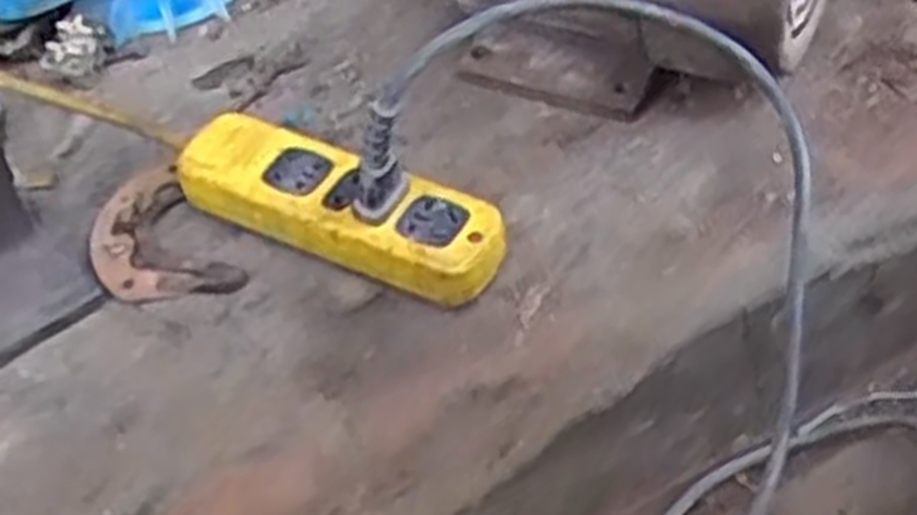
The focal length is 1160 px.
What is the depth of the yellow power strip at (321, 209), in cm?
64.6
